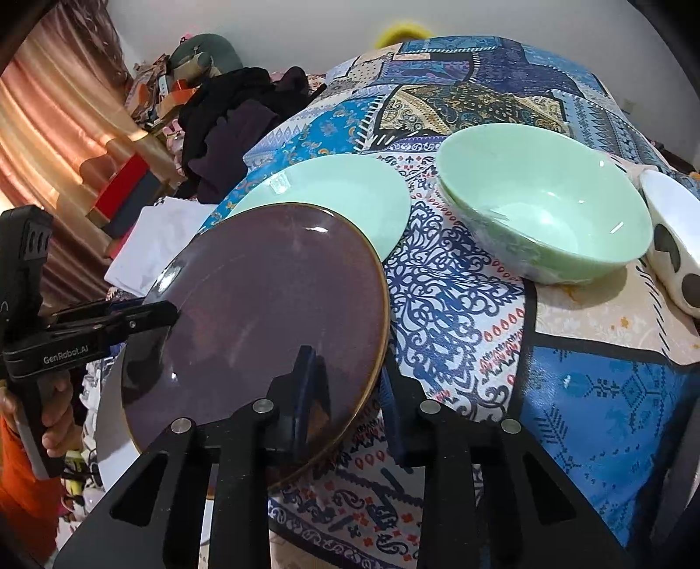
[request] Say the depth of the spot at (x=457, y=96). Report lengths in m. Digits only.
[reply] 0.237
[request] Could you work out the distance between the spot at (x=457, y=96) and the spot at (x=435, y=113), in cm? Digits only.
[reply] 5.0
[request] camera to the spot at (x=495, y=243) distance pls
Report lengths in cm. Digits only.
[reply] 11.2
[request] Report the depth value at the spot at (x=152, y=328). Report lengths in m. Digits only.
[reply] 0.156
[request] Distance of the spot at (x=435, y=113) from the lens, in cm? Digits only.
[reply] 23.7
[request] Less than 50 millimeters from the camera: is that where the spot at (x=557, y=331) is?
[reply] no
